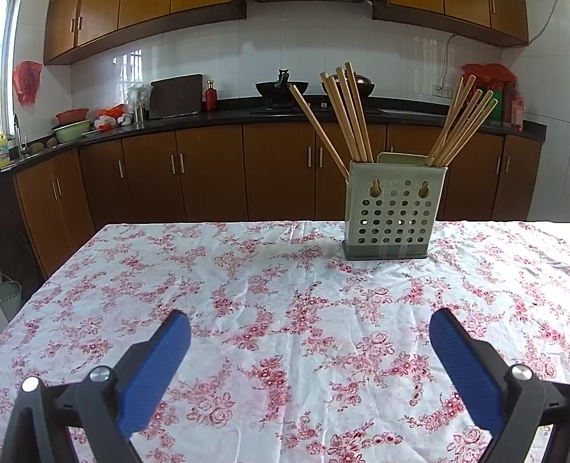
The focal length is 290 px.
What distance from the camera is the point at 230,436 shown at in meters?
0.182

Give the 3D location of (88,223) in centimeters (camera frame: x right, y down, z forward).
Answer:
(-136.5, -5.8, 167.2)

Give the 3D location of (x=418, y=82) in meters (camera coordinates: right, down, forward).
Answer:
(0.951, -1.099, 1.766)

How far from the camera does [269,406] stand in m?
0.209

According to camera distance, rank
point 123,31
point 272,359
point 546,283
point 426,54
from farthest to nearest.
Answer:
1. point 426,54
2. point 123,31
3. point 546,283
4. point 272,359

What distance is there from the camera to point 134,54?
5.793 feet

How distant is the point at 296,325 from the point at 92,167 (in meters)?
1.871

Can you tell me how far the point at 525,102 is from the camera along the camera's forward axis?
1414 millimetres

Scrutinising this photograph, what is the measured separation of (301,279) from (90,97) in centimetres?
260.8

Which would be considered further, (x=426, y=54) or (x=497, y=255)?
(x=426, y=54)

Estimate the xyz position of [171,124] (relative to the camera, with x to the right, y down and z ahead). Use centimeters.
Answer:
(-65.0, -60.2, 147.9)

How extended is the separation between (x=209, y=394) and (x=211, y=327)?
87 millimetres

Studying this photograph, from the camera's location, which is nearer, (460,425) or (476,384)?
(476,384)

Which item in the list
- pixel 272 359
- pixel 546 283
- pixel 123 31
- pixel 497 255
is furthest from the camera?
pixel 123 31

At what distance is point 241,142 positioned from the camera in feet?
4.857

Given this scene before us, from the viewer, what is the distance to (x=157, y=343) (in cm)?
8.9

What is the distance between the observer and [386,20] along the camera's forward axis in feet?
5.167

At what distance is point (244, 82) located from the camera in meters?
1.853

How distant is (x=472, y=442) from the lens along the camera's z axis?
0.483ft

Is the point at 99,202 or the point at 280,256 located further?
the point at 99,202

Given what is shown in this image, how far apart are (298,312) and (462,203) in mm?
1663

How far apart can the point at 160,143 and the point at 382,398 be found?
1.638 metres

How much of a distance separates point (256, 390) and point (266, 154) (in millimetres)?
1394
